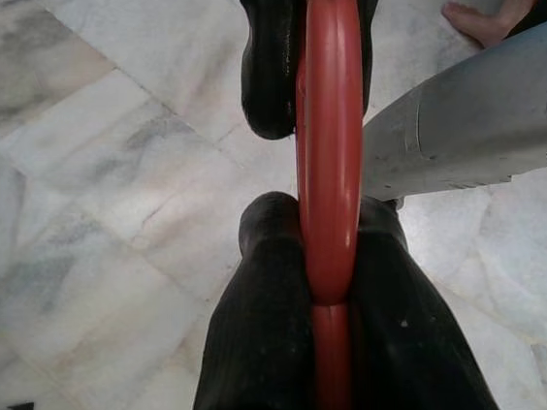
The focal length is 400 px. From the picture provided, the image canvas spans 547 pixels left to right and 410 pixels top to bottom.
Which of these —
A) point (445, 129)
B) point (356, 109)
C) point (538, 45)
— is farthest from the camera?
point (445, 129)

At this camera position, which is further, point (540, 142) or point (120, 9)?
point (120, 9)

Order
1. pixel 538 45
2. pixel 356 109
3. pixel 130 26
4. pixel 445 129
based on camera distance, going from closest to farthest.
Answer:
pixel 356 109 → pixel 538 45 → pixel 445 129 → pixel 130 26

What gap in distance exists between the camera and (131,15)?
962 millimetres

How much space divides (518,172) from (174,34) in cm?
89.7

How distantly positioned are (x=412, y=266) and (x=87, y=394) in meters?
0.85

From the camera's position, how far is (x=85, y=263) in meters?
0.81

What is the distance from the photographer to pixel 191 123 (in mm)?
900

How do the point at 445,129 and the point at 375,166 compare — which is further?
the point at 375,166

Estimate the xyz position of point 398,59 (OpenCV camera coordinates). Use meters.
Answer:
(0.310, -0.362, 0.967)

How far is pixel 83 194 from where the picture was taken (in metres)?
0.85

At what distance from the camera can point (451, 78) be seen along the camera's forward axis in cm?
26.1

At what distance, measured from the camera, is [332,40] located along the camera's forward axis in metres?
0.06

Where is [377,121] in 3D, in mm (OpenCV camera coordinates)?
(88, -71, 330)

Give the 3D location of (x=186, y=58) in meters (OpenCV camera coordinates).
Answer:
(-0.206, -0.349, 0.941)

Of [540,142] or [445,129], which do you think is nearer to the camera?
[540,142]

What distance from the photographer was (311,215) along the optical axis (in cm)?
6.4

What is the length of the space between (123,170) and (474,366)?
2.913 feet

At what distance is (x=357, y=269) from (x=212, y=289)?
778mm

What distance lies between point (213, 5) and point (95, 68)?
1.072ft

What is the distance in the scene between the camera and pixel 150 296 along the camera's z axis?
2.630 ft

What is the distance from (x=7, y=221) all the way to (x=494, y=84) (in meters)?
0.91

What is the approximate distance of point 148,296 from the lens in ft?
2.63
